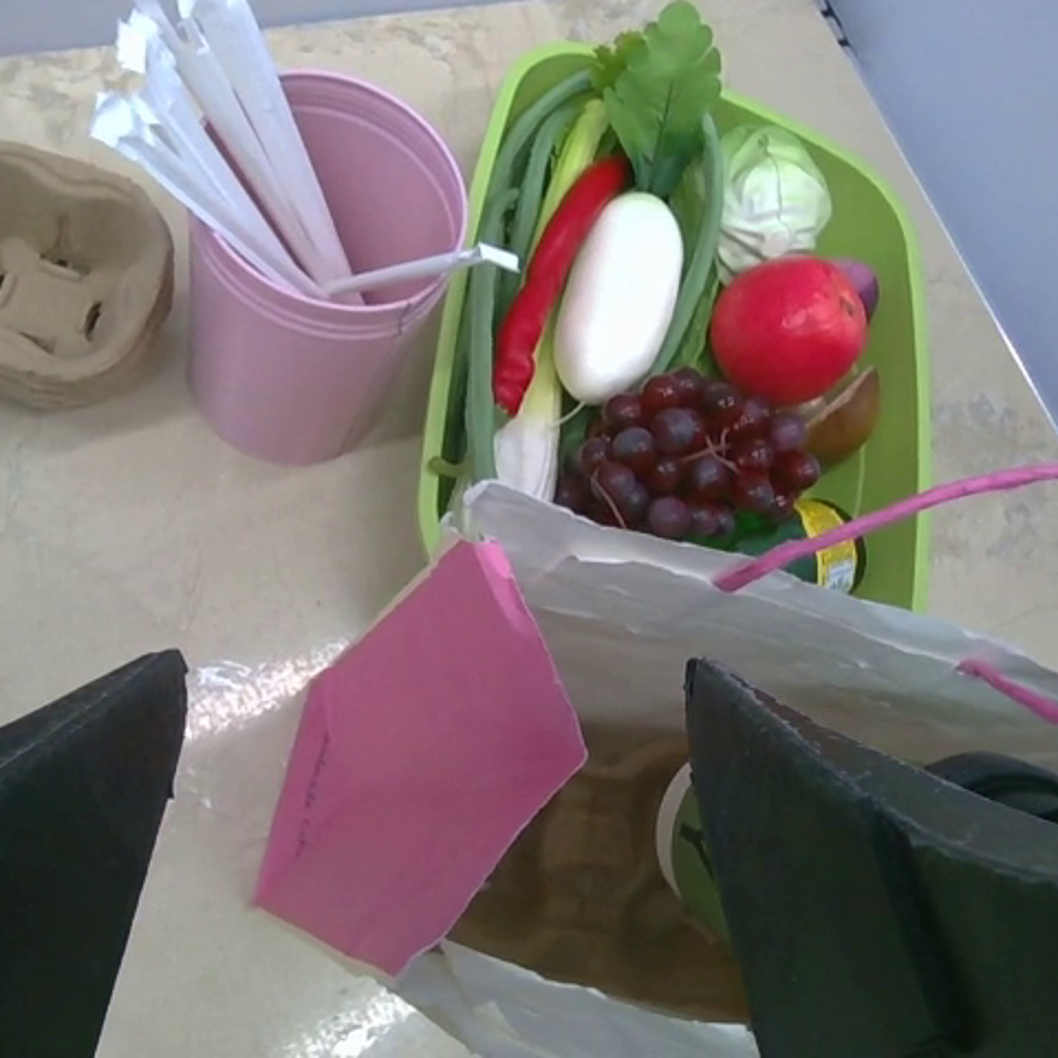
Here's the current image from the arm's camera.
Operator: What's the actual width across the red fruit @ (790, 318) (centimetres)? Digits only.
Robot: 7.9
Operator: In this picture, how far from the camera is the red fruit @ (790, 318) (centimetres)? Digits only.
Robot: 43.8
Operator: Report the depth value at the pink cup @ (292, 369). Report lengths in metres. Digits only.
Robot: 0.347
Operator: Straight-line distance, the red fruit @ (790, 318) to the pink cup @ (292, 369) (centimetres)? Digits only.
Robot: 25.5
